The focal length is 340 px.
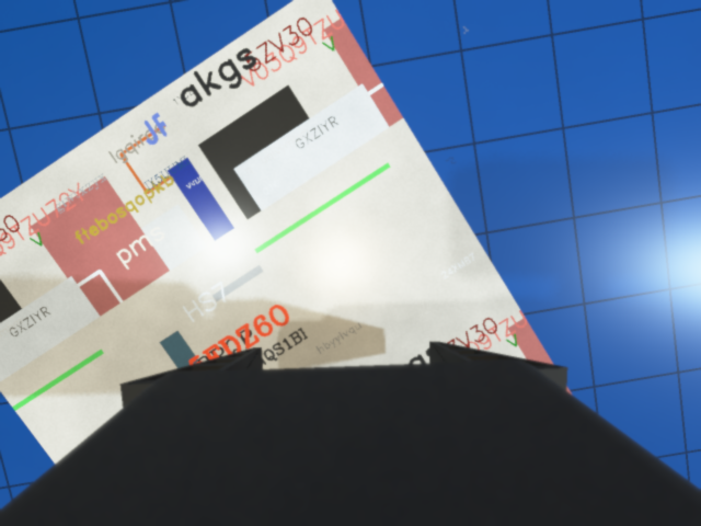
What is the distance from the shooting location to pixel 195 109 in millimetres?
140

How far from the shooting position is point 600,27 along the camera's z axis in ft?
0.46

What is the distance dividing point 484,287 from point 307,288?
0.08 meters

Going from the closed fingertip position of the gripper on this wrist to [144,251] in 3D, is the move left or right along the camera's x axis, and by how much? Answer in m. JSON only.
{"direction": "left", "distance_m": 0.086}

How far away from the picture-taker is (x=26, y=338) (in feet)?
0.48

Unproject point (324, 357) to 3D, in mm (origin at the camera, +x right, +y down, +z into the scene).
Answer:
(-11, 41, 149)

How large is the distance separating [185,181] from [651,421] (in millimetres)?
230

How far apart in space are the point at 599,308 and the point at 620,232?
3.4cm

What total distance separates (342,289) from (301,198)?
0.139 feet

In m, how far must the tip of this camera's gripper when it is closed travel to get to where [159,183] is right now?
0.11

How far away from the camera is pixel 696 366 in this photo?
0.15 m

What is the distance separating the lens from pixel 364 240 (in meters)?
0.14

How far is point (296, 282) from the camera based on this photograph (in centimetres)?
14.6

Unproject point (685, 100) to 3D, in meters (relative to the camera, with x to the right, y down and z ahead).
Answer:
(0.140, -0.068, 0.142)

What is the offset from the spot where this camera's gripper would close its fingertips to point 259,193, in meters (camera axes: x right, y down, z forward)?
(-0.037, -0.067, 0.010)

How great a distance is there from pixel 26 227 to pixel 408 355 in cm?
17.1

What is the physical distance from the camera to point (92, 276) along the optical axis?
0.14 m

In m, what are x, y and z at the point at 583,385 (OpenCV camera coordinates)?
(0.104, 0.054, 0.151)

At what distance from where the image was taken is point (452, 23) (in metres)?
0.14

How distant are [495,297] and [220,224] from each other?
0.12 meters

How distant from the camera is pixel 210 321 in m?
0.15
